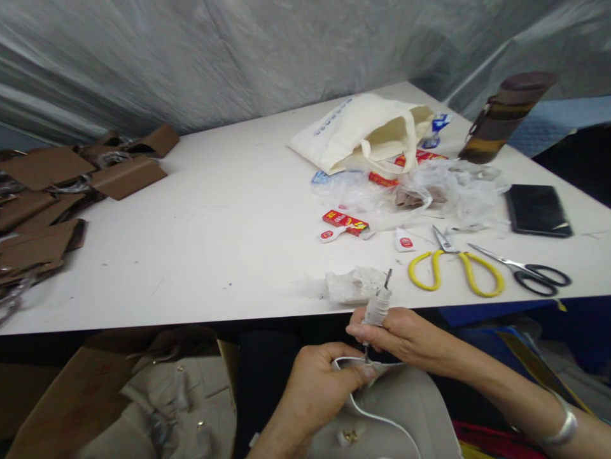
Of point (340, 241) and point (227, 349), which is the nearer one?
point (340, 241)

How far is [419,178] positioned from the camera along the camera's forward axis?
0.441 meters

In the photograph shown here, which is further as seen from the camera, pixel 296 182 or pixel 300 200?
pixel 296 182

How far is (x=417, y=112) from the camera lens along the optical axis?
590 millimetres

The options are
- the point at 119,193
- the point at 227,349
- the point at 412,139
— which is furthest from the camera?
the point at 119,193

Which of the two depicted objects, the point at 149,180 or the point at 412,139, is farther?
the point at 149,180

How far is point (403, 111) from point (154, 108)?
119.6cm

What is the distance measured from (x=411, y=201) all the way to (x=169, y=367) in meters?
1.110

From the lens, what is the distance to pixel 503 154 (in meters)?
0.530

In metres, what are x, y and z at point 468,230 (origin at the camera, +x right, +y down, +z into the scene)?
(0.319, 0.003, 0.407)

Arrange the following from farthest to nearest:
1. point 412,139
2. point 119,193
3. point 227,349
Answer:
point 119,193, point 412,139, point 227,349

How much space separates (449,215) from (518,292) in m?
0.208

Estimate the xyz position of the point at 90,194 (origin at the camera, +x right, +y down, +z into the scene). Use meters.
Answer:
(-0.884, -0.188, 0.802)

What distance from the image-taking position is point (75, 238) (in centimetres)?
62.7

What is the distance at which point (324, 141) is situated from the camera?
632 millimetres

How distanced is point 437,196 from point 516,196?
149 mm

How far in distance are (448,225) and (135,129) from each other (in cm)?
163.8

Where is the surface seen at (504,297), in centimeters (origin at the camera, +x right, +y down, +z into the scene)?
(30.9, 14.0, 32.3)

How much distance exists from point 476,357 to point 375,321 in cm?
10.1

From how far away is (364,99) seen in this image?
61.4cm

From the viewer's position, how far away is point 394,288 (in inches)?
14.05

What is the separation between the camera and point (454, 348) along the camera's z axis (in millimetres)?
207

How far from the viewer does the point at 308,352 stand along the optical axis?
247 millimetres
